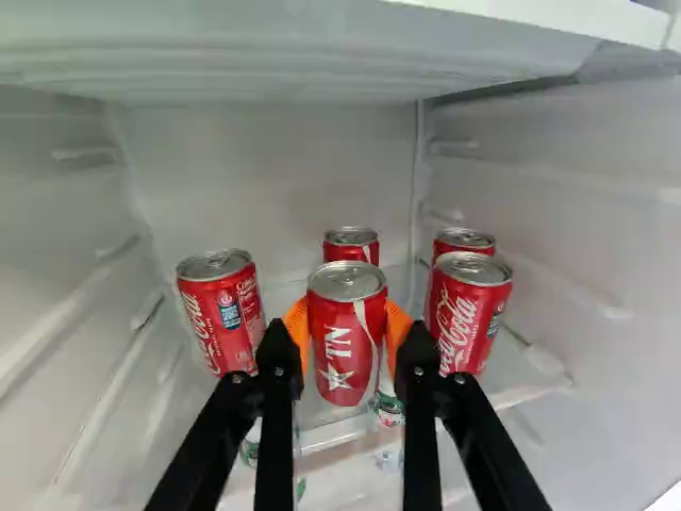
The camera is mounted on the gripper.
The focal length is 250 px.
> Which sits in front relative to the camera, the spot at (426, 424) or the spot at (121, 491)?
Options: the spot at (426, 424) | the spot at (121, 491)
the spot at (426, 424)
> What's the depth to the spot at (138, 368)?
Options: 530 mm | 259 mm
259 mm
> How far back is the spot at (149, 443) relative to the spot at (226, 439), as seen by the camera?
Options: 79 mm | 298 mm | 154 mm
154 mm
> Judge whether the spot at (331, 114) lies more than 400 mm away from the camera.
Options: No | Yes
No
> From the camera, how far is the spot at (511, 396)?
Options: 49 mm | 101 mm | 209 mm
209 mm
